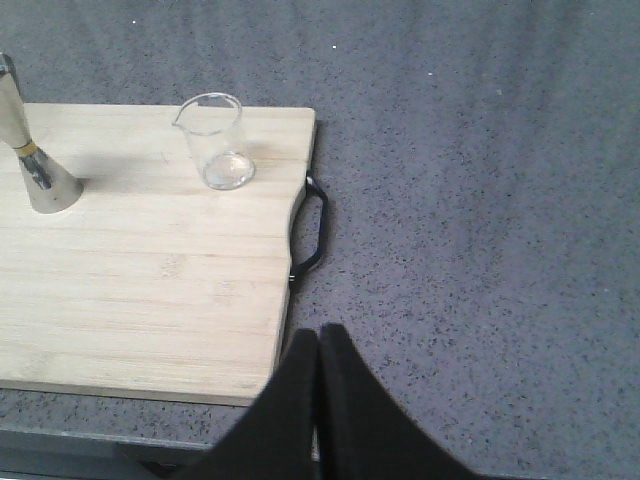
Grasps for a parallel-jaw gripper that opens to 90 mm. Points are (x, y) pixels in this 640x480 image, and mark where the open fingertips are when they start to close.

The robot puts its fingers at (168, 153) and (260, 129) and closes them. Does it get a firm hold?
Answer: Yes

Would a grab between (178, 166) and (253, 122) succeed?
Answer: Yes

